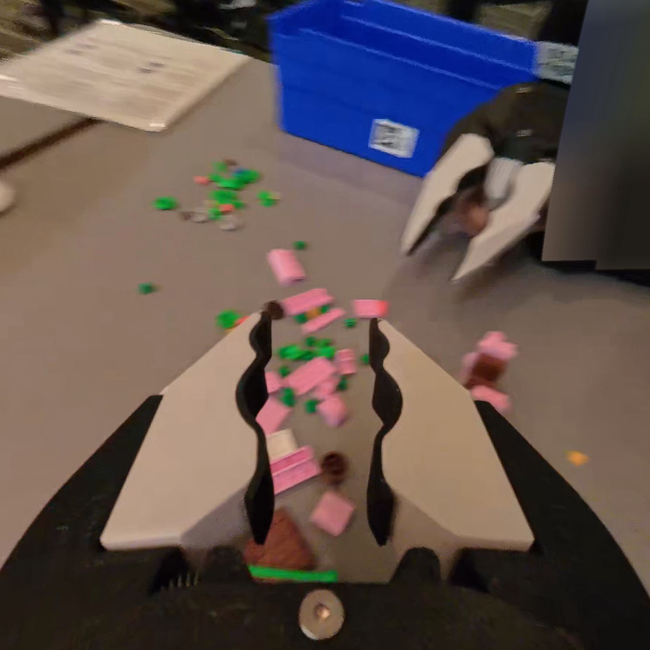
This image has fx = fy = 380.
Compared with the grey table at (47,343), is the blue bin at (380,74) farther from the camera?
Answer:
Yep.
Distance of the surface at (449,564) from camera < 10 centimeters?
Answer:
Yep.
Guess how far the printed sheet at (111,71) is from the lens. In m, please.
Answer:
That's 0.504 meters.
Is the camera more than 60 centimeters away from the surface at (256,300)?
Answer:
Nope.
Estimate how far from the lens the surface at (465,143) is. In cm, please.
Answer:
It's about 27.9 centimeters away.
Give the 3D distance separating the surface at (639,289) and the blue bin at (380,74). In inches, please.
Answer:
About 12.6 inches, straight-line.
